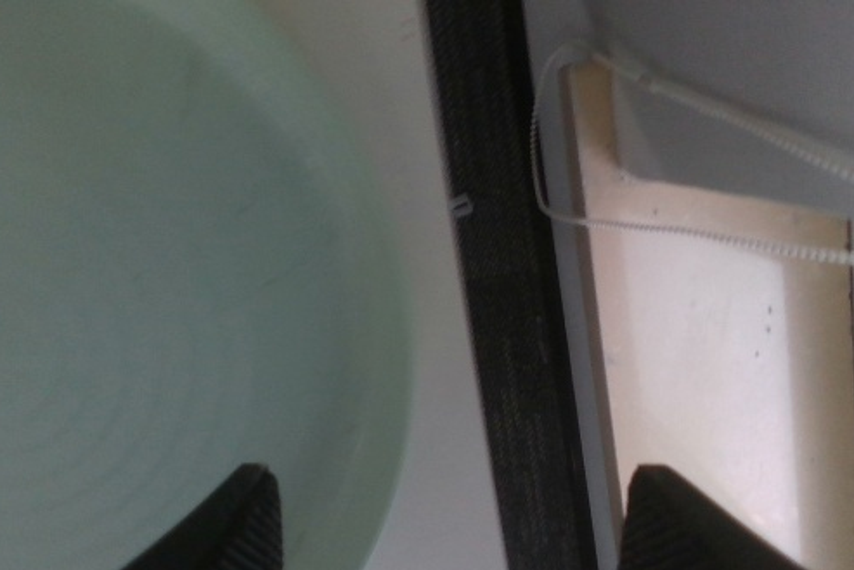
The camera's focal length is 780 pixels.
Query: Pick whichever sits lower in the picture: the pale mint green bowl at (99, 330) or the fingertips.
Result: the fingertips
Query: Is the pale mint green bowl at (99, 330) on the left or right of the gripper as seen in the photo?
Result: left
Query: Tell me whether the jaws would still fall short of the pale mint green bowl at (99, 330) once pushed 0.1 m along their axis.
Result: no
